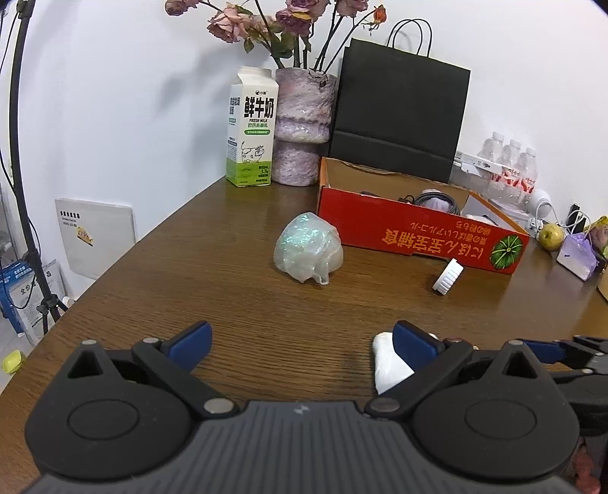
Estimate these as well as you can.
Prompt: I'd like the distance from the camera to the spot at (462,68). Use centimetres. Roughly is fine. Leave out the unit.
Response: 40

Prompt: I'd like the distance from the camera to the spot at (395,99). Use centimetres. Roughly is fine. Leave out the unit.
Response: 47

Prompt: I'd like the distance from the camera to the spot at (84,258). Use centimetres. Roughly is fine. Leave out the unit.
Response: 86

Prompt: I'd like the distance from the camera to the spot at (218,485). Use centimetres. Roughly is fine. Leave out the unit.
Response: 3

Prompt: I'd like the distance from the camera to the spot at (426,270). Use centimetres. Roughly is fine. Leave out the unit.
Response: 33

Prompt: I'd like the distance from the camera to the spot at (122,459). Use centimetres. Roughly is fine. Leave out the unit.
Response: 3

